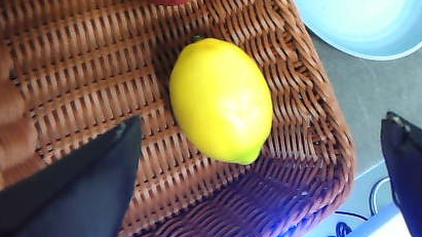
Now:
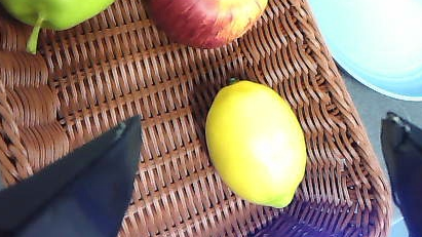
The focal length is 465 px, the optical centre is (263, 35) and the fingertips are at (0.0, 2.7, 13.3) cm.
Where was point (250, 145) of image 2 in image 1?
[215, 103]
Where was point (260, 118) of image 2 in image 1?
[226, 76]
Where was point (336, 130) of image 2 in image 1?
[302, 88]
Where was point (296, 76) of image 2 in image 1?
[263, 34]
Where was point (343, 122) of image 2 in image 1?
[310, 79]
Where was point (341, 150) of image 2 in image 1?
[307, 107]
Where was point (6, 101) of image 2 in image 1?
out of view
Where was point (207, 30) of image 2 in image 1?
out of view
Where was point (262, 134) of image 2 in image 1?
[228, 92]
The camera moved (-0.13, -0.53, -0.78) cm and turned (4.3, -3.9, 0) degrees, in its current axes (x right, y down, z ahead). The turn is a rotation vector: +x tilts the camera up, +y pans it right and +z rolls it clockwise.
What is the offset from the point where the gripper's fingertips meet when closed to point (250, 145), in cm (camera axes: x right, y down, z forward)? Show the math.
Same point in image 1: (215, 103)
Lens distortion: small
With the camera's turn undone = (215, 103) rotated by (-4.3, 3.9, 0) degrees = (246, 139)
Shift in y = 139 - 145 = -6 px, too small to triangulate
Estimated depth ≈ 26.7 cm
Right of the camera = (x - centre x) × depth / focal length = (250 - 263) × 26.7 / 465 = -0.7 cm
Down from the camera = (y - centre y) × depth / focal length = (145 - 35) × 26.7 / 465 = 6.3 cm
Offset = (right, down, depth) - fingertips = (-0.7, 6.3, 26.7) - (0.0, 2.7, 13.3) = (-0.7, 3.6, 13.4) cm
Between the fingers? no
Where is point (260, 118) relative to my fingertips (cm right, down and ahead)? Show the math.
Same point in image 1: (226, 76)
Lens distortion: small
With the camera's turn undone = (226, 76) rotated by (-4.3, 3.9, 0) degrees = (258, 111)
Shift in y = 111 - 118 = -7 px, too small to triangulate
Estimated depth ≈ 27.3 cm
Right of the camera = (x - centre x) × depth / focal length = (260 - 263) × 27.3 / 465 = -0.2 cm
Down from the camera = (y - centre y) × depth / focal length = (118 - 35) × 27.3 / 465 = 4.9 cm
Offset = (right, down, depth) - fingertips = (-0.2, 4.9, 27.3) - (0.0, 2.7, 13.3) = (-0.2, 2.2, 14.0) cm
Between the fingers? no
